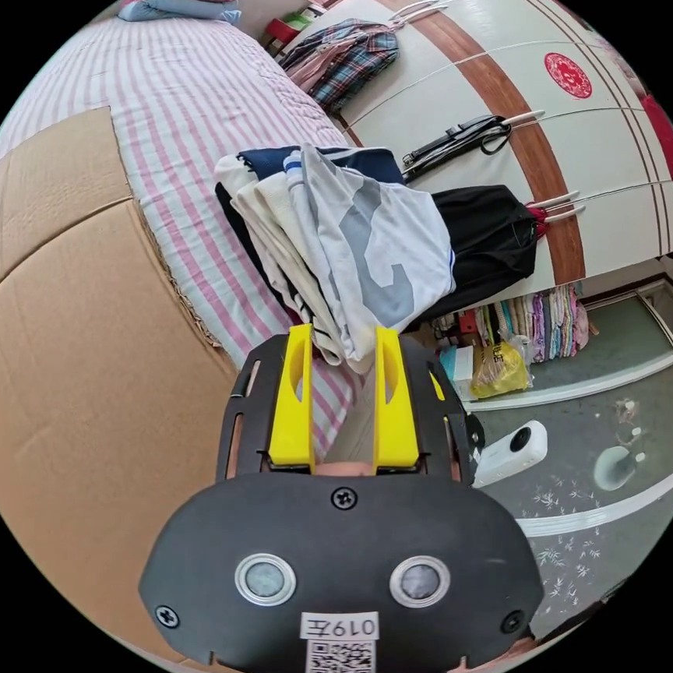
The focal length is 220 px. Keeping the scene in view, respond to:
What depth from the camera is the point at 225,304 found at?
215mm

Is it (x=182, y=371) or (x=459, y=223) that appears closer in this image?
(x=182, y=371)

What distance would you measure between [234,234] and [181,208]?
0.07m

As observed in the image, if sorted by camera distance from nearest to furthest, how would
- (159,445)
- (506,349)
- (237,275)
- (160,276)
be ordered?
(159,445), (160,276), (237,275), (506,349)

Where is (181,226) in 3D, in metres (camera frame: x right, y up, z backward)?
(-0.170, 0.119, -0.186)

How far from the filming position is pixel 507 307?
127.2 centimetres

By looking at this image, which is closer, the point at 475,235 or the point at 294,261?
the point at 294,261

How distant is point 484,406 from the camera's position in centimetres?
146.8

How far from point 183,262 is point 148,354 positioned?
10.1 centimetres

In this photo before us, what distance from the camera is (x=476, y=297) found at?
1.12 metres

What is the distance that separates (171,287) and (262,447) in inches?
7.19

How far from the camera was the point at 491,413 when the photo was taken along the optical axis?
55.82 inches

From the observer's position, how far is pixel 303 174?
16.2cm

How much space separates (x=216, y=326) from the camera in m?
0.20

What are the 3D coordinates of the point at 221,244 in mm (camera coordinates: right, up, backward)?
(-136, 106, -223)

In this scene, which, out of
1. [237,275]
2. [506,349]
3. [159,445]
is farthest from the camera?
[506,349]

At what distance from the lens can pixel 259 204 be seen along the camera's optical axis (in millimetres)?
177

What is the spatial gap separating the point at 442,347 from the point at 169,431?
2004mm

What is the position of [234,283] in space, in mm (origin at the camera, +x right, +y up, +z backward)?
(-116, 59, -228)

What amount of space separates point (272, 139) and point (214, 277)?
33.6 cm

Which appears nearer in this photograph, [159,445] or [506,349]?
[159,445]

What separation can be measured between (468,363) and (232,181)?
1.82 metres

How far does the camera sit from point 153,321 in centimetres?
14.6
